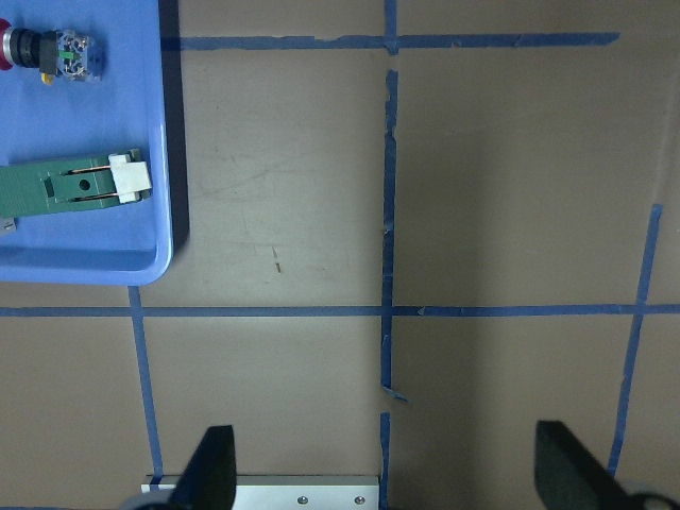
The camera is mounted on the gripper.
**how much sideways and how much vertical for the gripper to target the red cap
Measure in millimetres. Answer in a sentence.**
Depth aside, aligning with the red cap needs a move of 283 mm to the left and 187 mm up.

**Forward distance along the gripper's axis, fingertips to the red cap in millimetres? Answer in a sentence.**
Along the tool axis, the red cap sits beyond the tool tip by 252 mm.

